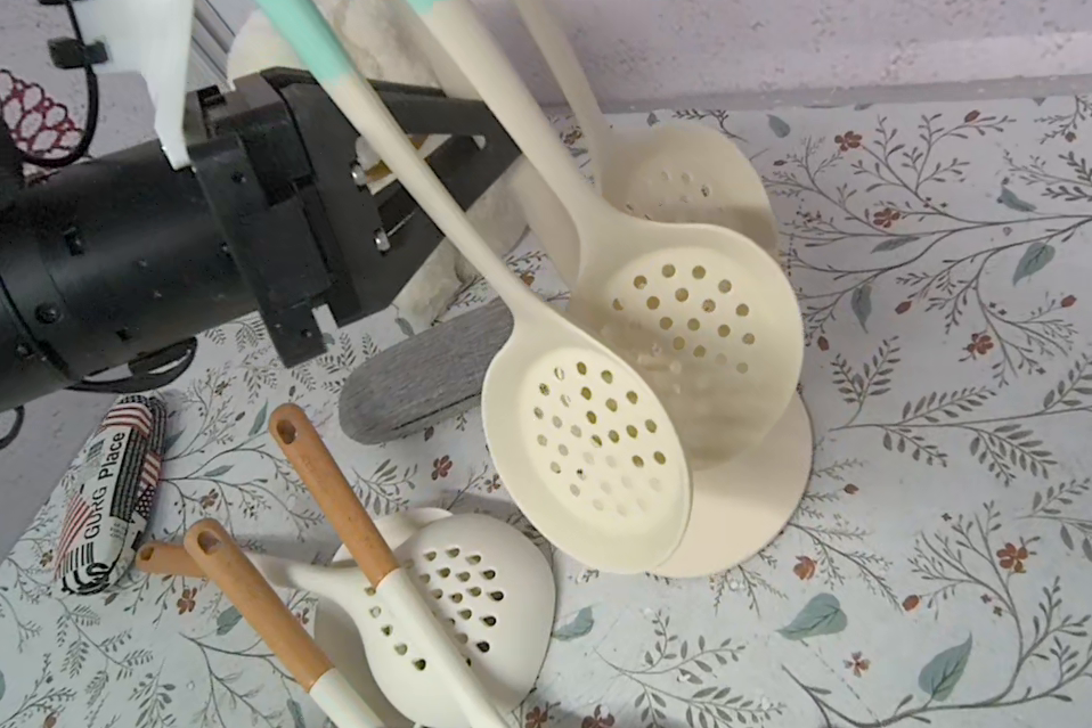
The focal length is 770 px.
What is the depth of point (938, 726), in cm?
34.1
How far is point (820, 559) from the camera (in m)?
0.399
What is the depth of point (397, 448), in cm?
55.3
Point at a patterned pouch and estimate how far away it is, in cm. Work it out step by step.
Pixel: (117, 473)
Edges: (69, 480), (151, 506)
Size in pixels = sqrt((151 - 69)^2 + (506 - 480)^2) = 86 px
Actual size ≈ 6.8 cm
Depth = focal length * actual size / size in pixels = 770 * 6.8 / 86 = 60.9 cm
